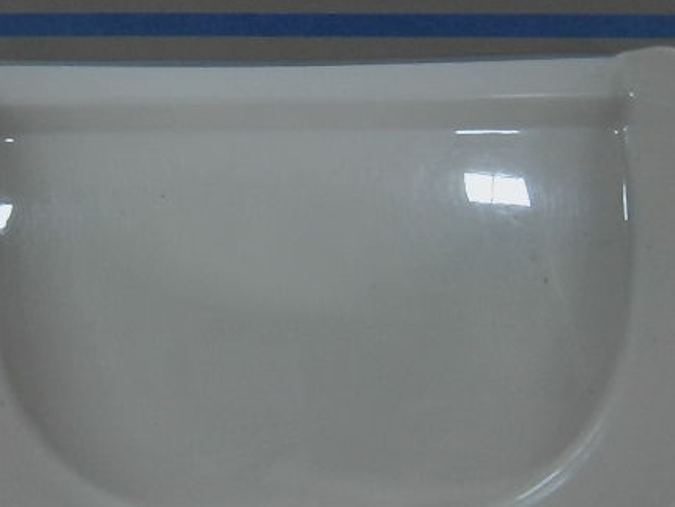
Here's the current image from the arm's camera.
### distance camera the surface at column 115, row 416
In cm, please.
Somewhere near 20.5 cm.

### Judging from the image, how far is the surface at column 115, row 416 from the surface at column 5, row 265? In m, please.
Close to 0.059 m.

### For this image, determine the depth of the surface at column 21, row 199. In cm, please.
Close to 22.5 cm.

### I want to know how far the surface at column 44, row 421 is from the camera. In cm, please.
Somewhere near 20.3 cm.

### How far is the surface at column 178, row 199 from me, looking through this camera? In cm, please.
Depth: 22.8 cm.

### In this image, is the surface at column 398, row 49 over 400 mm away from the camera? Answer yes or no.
No.

